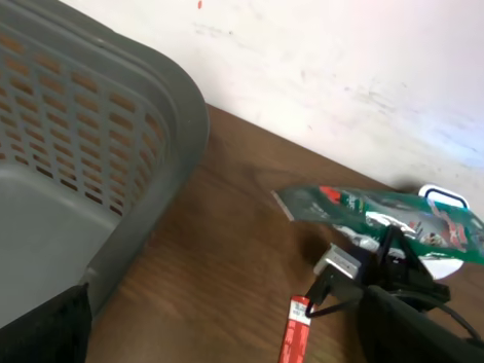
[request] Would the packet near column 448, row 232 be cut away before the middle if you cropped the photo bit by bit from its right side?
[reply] yes
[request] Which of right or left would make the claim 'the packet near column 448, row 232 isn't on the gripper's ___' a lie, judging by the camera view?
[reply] right
